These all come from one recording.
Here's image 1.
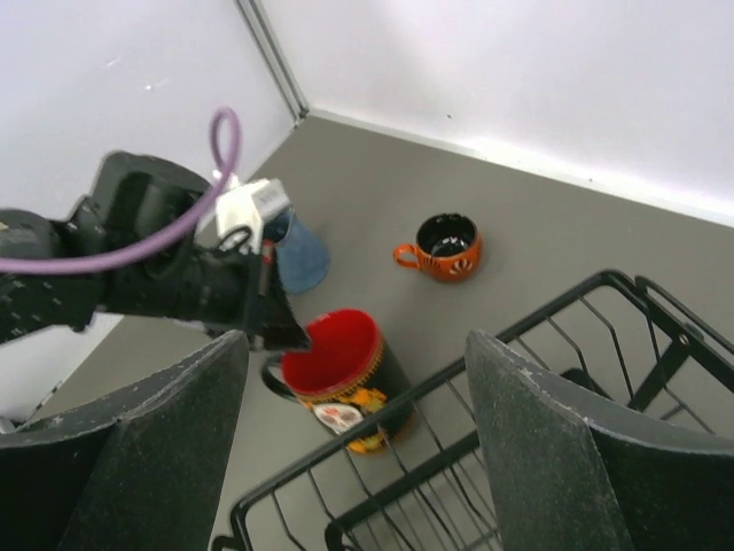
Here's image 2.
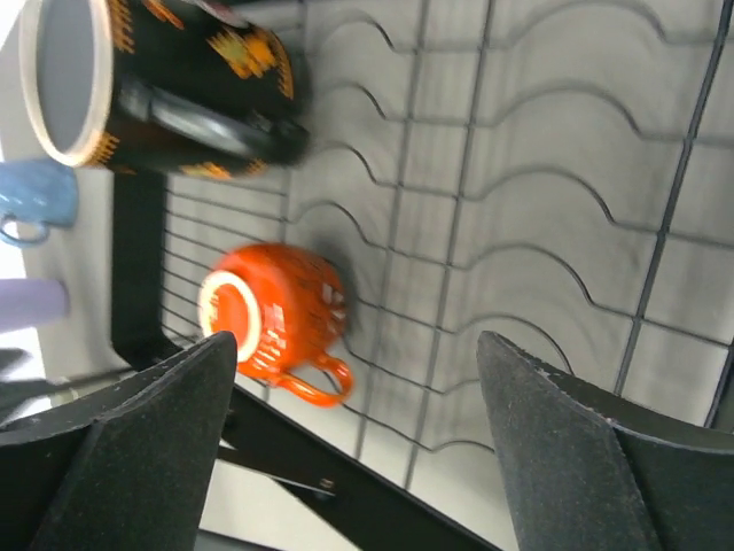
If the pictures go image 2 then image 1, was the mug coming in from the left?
yes
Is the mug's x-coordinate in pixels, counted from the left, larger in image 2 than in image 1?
no
